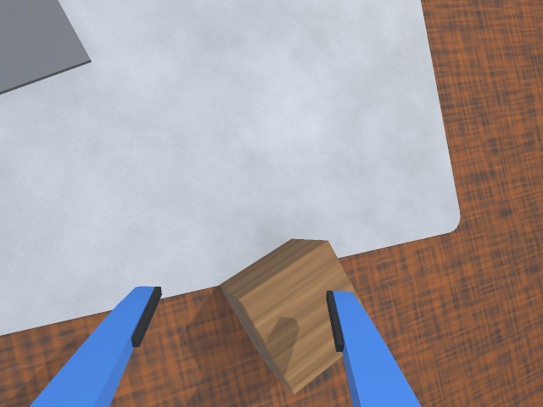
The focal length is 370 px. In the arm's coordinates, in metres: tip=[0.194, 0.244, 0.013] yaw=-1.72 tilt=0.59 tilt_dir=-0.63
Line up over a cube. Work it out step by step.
Cube: pixel (290, 308)
Where the gripper would land: (216, 274)
Gap right in the image ≈ 0.028 m
Gap up in the image ≈ -0.011 m
Image right, in the arm's axes = (cos(yaw), sin(yaw)) = (cos(-1.72), sin(-1.72)) = (-0.149, -0.989)
Image up, in the arm's axes = (-sin(yaw), cos(yaw)) = (0.989, -0.149)
Move = gap right × image right + gap up × image up = 0.028 × (-0.149, -0.989) + (-0.011) × (0.989, -0.149) = (-0.015, -0.026) m
New position = tip + move = (0.194, 0.244) + (-0.015, -0.026) = (0.179, 0.218) m
Distance to move = √((-0.015)² + (-0.026)²) = 0.030 m
Lined up before moving (within 0.02 m)? 0.030 ≥ 0.02, so no
